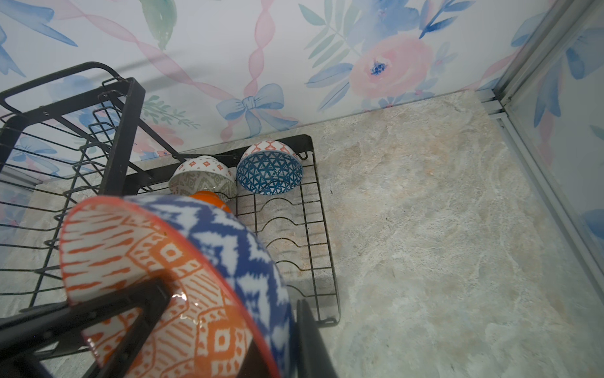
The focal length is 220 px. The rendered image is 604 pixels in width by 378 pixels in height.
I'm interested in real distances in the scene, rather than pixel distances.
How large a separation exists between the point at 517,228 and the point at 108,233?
19.34 inches

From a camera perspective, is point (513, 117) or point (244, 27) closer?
point (244, 27)

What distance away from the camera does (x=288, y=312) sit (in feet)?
0.240

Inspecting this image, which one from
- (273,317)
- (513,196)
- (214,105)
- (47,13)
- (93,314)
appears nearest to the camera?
(273,317)

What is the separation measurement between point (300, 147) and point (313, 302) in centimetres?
24.7

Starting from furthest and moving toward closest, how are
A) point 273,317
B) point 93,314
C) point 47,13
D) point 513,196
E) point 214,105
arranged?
point 214,105
point 513,196
point 47,13
point 93,314
point 273,317

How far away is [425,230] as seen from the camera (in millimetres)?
377

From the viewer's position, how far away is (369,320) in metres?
0.338

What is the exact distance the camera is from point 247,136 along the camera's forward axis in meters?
0.531

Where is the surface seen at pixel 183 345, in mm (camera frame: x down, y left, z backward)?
(85, 69, -124)

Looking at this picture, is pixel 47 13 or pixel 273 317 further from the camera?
pixel 47 13

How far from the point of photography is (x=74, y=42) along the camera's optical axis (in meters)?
0.312

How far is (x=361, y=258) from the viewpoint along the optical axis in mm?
374

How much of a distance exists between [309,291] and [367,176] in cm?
21.8

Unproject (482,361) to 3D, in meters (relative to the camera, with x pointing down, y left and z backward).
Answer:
(0.207, -0.231, -0.304)

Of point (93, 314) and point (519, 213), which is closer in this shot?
point (93, 314)

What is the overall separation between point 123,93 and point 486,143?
1.886ft

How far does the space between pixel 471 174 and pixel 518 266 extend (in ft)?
0.461

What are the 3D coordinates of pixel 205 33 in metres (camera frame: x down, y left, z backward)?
(-0.224, 0.148, -0.328)

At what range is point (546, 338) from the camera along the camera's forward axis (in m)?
0.306

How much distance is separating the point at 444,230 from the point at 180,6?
50.4 cm

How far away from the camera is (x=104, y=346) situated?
110 mm

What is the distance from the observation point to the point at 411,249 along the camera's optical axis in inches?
14.47
